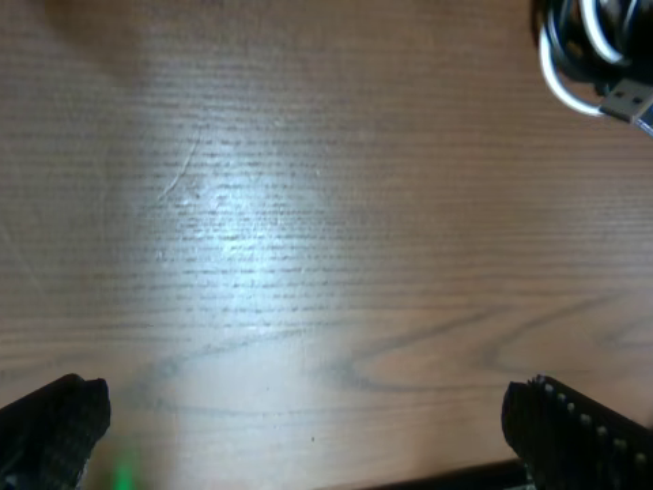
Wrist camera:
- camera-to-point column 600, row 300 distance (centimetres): 27.6
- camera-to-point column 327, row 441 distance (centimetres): 29.8
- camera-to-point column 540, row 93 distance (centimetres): 17.6
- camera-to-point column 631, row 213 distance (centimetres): 23.4
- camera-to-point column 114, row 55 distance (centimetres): 13.0
